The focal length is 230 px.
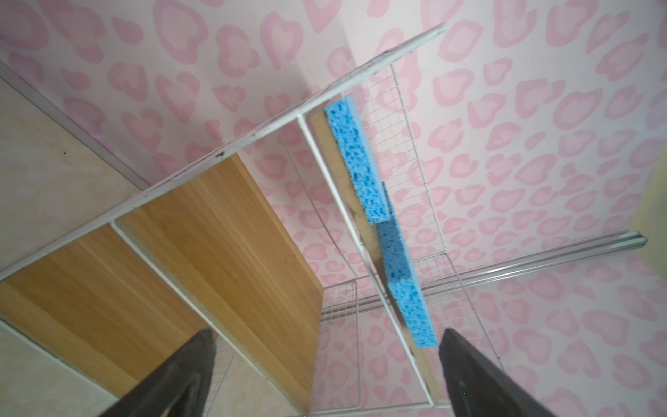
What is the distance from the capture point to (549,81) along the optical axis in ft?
1.253

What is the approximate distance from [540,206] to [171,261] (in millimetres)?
729

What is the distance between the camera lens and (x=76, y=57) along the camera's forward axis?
0.341m

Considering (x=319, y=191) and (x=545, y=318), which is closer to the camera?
(x=319, y=191)

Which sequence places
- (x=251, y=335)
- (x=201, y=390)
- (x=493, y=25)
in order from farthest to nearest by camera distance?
(x=493, y=25) > (x=251, y=335) > (x=201, y=390)

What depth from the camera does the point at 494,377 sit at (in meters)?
0.066

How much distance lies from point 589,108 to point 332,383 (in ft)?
2.823

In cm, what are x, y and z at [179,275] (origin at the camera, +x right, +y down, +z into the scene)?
(-12.6, 5.4, 20.4)

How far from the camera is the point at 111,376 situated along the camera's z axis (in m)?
0.317

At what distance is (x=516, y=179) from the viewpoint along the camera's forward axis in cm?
50.2

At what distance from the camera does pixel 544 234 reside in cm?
60.5

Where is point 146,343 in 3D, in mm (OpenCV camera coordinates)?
(-280, 199, 367)

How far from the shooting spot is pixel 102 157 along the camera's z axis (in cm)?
41.2

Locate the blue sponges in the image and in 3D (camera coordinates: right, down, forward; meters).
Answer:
[361, 169], at (0.022, -0.022, 0.141)

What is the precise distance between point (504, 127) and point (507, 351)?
0.512 m

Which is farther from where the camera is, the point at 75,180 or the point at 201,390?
the point at 75,180

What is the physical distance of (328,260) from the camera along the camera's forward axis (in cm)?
67.2

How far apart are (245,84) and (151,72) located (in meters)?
0.139
